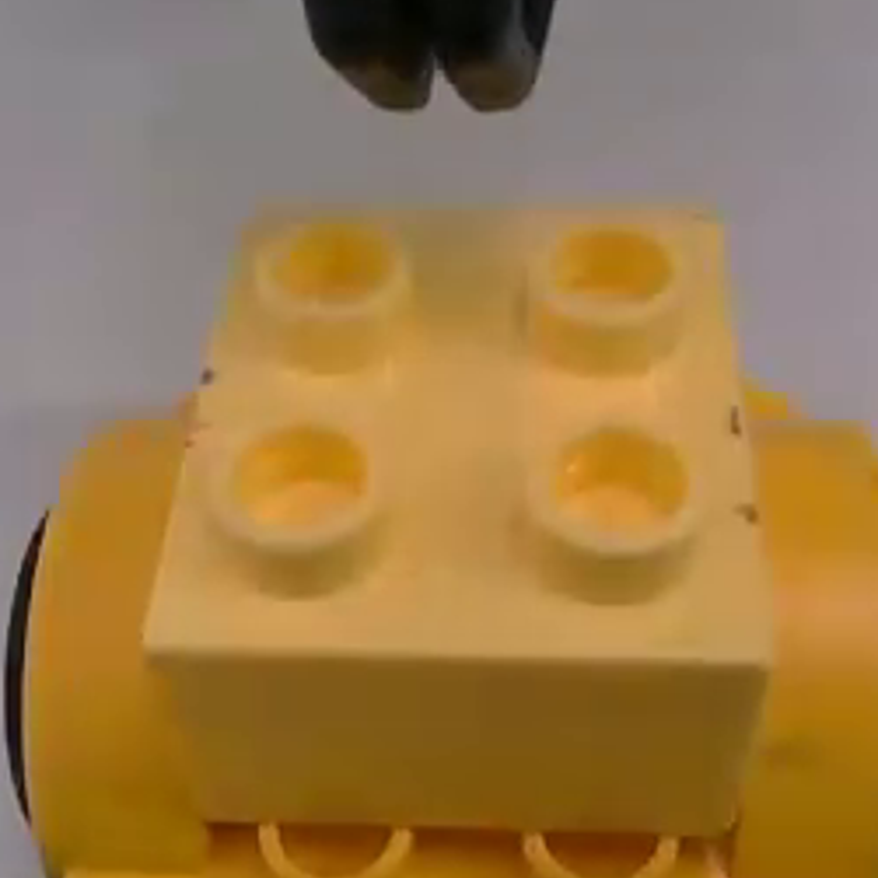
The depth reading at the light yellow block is seven centimetres.
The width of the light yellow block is three centimetres.
